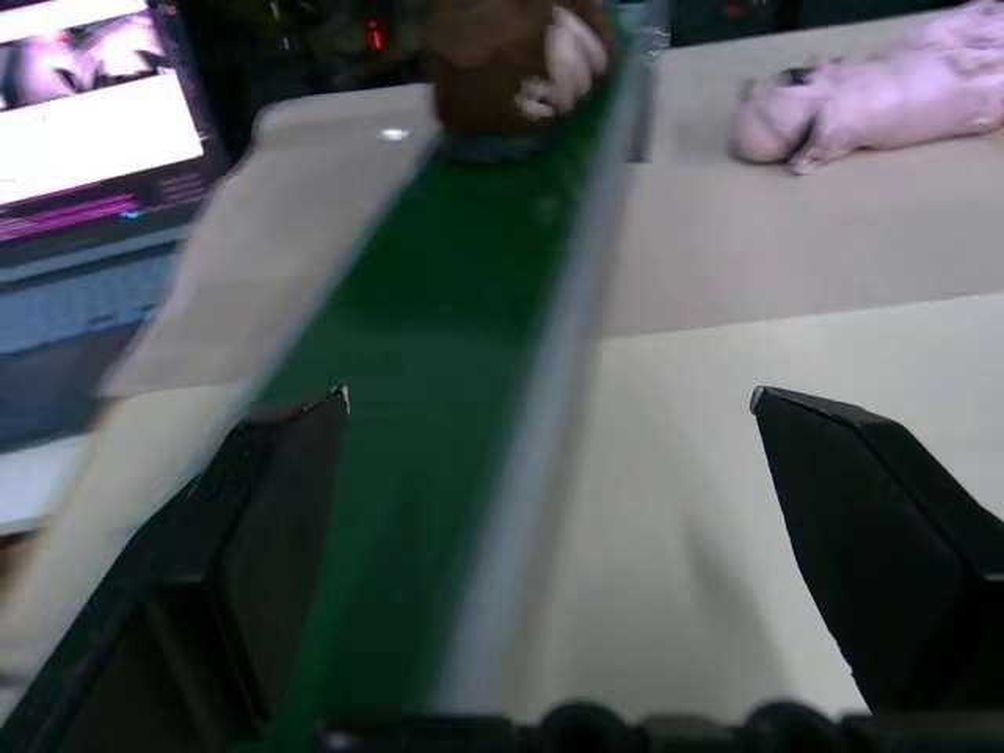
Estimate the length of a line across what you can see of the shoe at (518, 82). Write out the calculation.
Real size ≈ 7.9 cm
Edge pixels: (433, 82), (596, 82)
Size in pixels = 596 − 433 = 163 px
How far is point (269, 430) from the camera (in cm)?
7.8
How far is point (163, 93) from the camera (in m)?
0.489
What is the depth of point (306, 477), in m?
0.084
